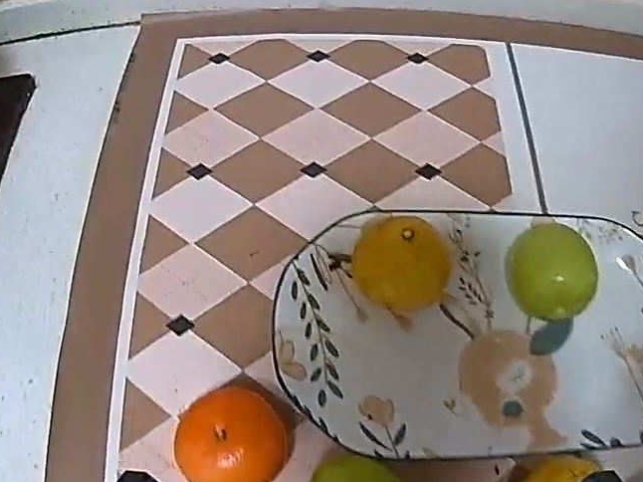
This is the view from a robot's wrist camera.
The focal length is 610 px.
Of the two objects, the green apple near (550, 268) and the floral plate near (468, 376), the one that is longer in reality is the floral plate.
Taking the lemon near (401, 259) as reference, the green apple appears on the right side in the photo.
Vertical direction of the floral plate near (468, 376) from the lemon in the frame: down
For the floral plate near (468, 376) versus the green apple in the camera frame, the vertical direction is down.
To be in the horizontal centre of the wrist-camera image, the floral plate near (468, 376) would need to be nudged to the left.
